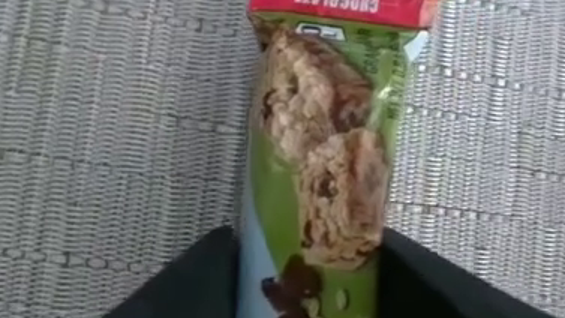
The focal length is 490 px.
What's farther from the viewpoint: pixel (400, 57) or pixel (415, 179)?
[A] pixel (400, 57)
[B] pixel (415, 179)
Answer:
[B] pixel (415, 179)
Taking 8.8 cm as the threshold, is pixel (484, 110) beyond it from the camera?
[A] Yes
[B] No
Answer:
[A] Yes
From the camera, how far is pixel (484, 207)?
[A] 12.4 cm
[B] 23.2 cm
[C] 6.6 cm
Answer:
[A] 12.4 cm
Camera-to-pixel (496, 173) range?
[A] 7.0 cm
[B] 12.5 cm
Answer:
[B] 12.5 cm
If I'm looking through this camera, how far away is pixel (39, 219)?
[A] 4.4 cm
[B] 9.5 cm
[C] 20.5 cm
[D] 2.1 cm
Answer:
[B] 9.5 cm
depth of pixel (149, 75)
[A] 2.4 cm
[B] 4.9 cm
[C] 10.2 cm
Answer:
[C] 10.2 cm
Measure pixel (484, 110) to pixel (415, 179), straight line.
[A] 5.3 cm
[B] 2.6 cm
Answer:
[B] 2.6 cm
What's the distance between pixel (149, 75) and pixel (496, 173)?
[A] 4.7 cm
[B] 8.8 cm
Answer:
[B] 8.8 cm
